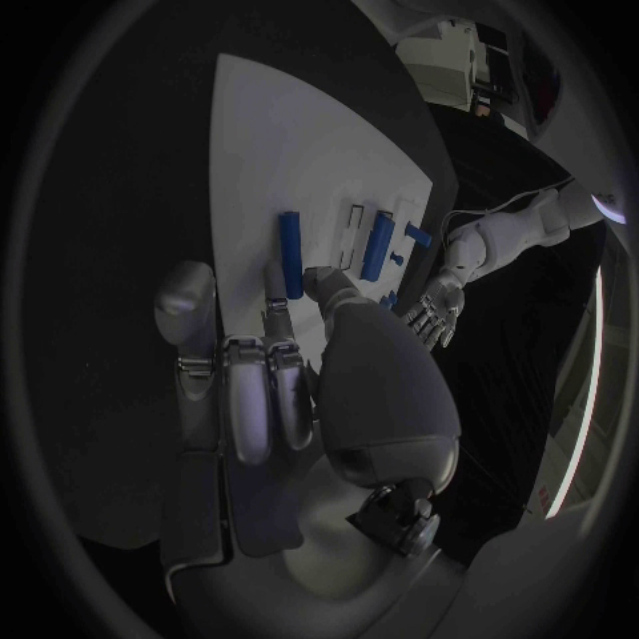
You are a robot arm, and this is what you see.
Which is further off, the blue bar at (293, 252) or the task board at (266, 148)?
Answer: The blue bar.
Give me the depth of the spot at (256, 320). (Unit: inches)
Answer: 5.9 inches.
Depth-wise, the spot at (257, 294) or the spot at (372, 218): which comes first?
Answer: The spot at (257, 294).
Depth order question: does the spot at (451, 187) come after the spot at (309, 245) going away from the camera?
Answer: Yes.
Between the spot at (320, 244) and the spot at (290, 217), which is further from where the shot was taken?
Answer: The spot at (320, 244).
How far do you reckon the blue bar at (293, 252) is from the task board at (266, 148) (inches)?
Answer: 2.4 inches.
